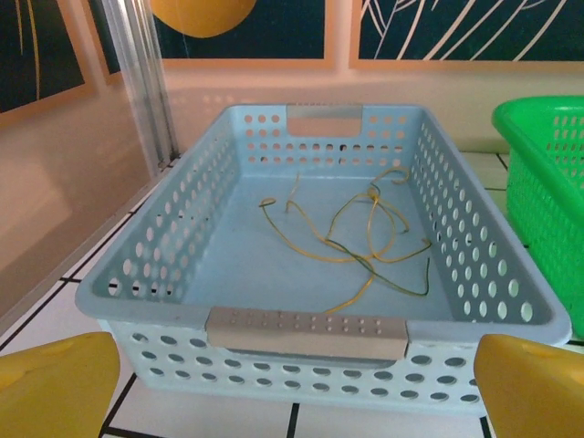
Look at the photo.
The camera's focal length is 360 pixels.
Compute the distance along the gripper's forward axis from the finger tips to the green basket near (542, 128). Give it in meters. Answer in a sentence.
Measured along the approach axis, the fingertips are short of the green basket near (542, 128) by 0.266 m.
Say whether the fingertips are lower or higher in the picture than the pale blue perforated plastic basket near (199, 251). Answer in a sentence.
The fingertips are lower in the picture.
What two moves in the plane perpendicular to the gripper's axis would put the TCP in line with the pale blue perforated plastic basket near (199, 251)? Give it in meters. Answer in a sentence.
Aligning the claw with the pale blue perforated plastic basket near (199, 251) in the gripper frame takes 0.076 m left and 0.079 m down.
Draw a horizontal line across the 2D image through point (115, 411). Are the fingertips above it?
Yes.
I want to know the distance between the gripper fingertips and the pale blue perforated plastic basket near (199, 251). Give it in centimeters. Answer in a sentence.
The separation between the fingertips and the pale blue perforated plastic basket near (199, 251) measures 21.1 cm.
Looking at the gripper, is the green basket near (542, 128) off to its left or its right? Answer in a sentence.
With respect to the fingers, the green basket near (542, 128) is located on the right.
